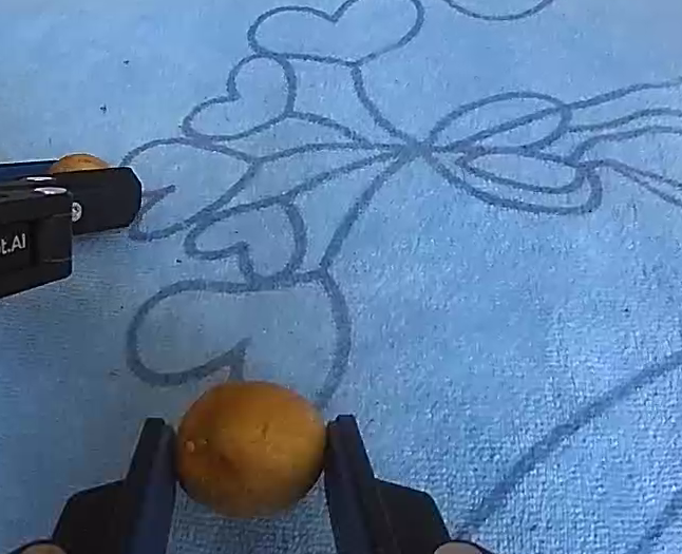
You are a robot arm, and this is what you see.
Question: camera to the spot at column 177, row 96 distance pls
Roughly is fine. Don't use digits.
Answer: twenty-five centimetres

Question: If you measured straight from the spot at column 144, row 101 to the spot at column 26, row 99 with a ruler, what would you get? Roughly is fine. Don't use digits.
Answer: six centimetres

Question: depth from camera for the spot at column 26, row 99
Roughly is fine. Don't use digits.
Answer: twenty-six centimetres

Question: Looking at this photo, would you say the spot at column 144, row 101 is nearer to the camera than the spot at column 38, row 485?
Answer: no

